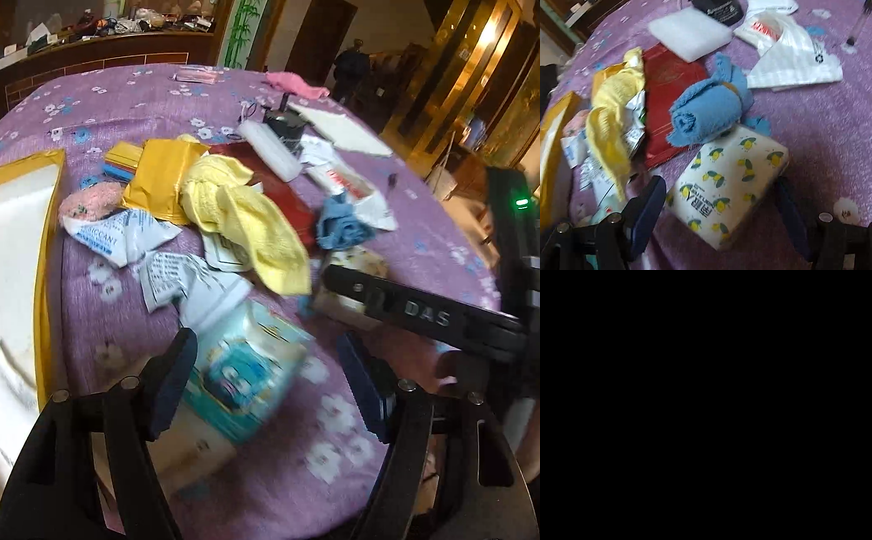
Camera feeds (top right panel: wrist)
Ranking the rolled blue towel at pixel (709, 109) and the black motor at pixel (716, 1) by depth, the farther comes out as the black motor.
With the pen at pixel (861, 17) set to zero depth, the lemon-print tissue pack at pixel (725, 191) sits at -1 in.
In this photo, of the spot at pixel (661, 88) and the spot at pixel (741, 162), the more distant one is the spot at pixel (661, 88).
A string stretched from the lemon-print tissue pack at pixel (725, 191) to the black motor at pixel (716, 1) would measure 8 in.
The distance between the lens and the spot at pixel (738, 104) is 5 in.
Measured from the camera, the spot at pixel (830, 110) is 5 in away.
